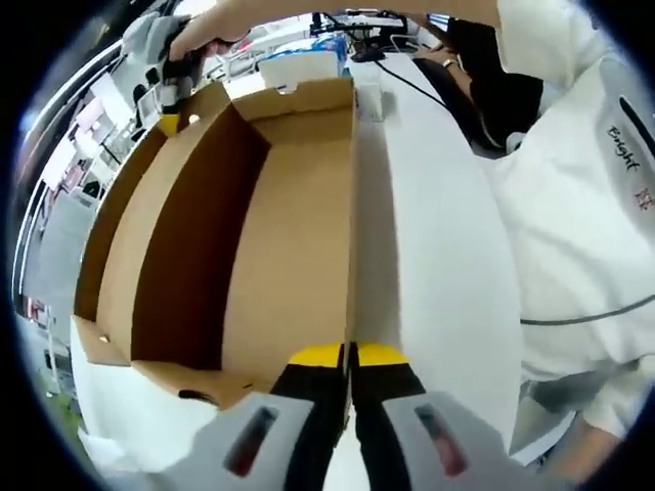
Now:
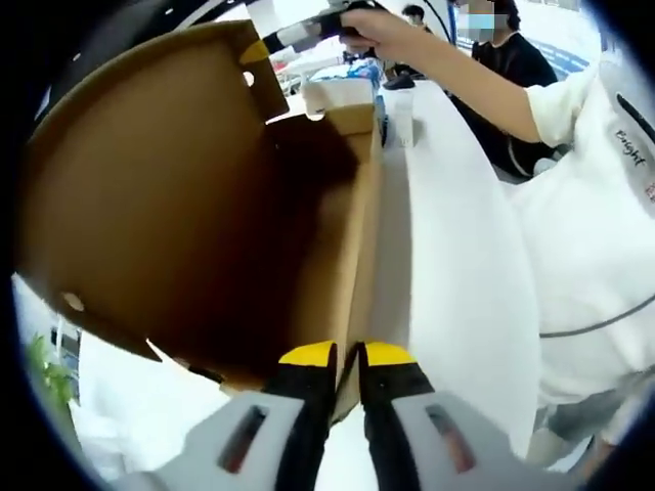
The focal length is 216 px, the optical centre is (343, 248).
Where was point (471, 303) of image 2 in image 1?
[460, 292]
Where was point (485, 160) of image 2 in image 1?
[463, 134]
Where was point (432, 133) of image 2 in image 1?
[403, 106]
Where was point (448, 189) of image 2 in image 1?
[427, 167]
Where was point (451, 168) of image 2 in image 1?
[428, 143]
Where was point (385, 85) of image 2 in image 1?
[353, 57]
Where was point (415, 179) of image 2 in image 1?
[389, 157]
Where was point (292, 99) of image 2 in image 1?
[251, 79]
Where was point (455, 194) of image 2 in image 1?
[435, 173]
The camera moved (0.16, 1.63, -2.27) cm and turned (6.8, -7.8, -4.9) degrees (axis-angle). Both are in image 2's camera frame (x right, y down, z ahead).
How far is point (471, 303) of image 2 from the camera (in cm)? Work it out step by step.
Same point in image 1: (460, 292)
Lens distortion: too large to triangulate
Depth by eye ≈ 16.4 cm
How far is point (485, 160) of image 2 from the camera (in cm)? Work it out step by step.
Same point in image 1: (463, 134)
Lens distortion: too large to triangulate
Depth by eye ≈ 25.8 cm
